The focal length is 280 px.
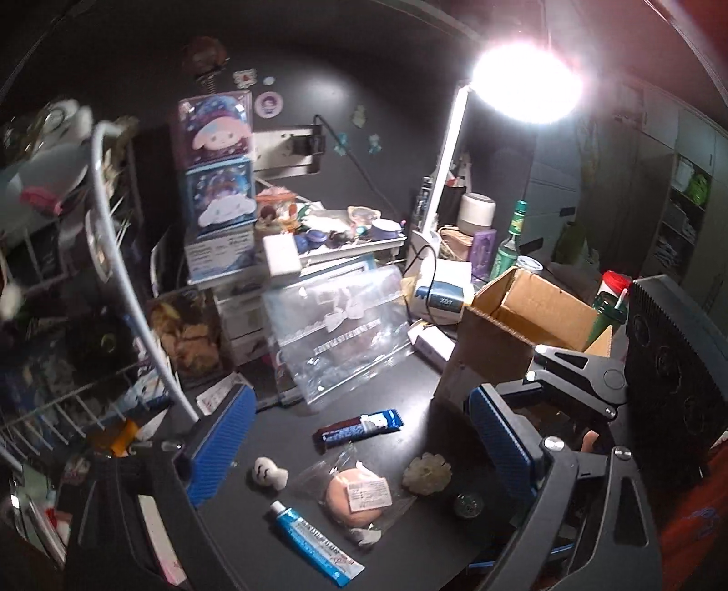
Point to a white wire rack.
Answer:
(114, 255)

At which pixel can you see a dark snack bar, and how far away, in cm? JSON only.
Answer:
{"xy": [360, 425], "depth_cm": 33.4}

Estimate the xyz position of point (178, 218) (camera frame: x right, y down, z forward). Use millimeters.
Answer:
(-307, -148, 373)

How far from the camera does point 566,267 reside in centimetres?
112.9

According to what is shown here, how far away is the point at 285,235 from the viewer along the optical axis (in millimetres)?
351

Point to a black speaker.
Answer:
[673, 364]

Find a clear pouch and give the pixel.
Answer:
(341, 337)

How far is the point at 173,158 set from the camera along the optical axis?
1.041 feet

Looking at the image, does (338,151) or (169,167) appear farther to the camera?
(338,151)

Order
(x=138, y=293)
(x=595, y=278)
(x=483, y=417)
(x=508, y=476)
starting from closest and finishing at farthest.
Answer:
(x=508, y=476) < (x=483, y=417) < (x=138, y=293) < (x=595, y=278)

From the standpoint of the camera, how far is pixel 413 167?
624mm

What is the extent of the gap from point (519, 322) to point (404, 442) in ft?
0.812

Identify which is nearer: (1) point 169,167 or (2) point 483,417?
(2) point 483,417

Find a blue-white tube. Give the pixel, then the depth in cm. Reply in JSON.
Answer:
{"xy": [314, 541], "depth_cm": 21.2}

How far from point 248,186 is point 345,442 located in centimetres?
35.1

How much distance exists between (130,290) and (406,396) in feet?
1.220

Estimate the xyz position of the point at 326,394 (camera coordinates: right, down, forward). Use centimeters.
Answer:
(-5.1, 12.1, 37.3)

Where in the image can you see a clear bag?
(357, 493)

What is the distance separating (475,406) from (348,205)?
21.74 inches

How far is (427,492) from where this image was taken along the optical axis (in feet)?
0.877

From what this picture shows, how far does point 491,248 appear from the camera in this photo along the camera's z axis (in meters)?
0.663

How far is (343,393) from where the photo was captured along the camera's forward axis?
38.9 cm

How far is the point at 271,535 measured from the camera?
216 mm
